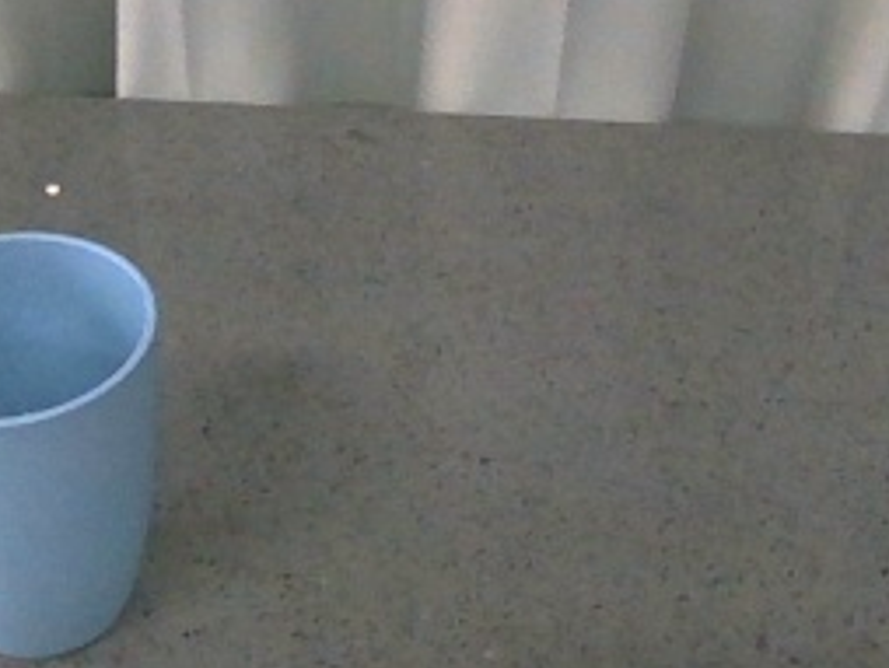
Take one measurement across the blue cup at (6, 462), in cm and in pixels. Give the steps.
Physical size ≈ 12.0 cm
Edges: (0, 236), (13, 656)
Size in the image = √((13 - 0)² + (656 - 236)²) = 420 px
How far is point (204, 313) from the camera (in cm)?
55.1
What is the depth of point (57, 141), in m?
0.658
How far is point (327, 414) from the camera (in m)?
0.502
